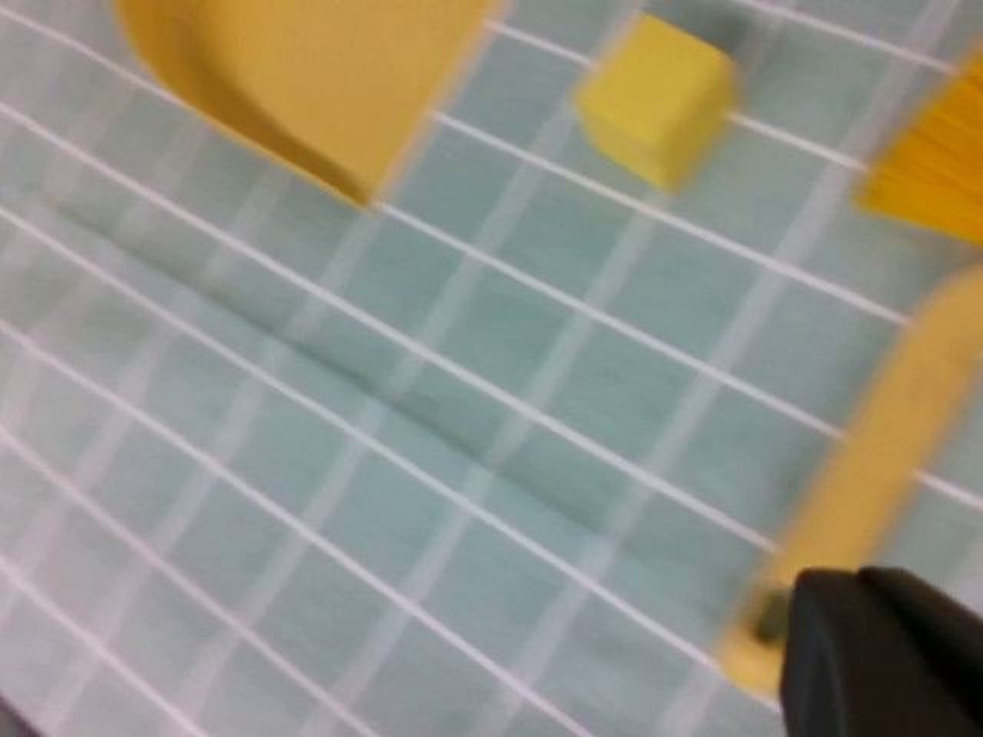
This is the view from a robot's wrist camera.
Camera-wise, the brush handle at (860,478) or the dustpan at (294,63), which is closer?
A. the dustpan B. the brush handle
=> B
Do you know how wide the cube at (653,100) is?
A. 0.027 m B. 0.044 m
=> B
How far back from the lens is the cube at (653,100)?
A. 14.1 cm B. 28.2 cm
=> B
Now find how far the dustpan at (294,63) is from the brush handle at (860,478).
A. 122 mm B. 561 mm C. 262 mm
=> C
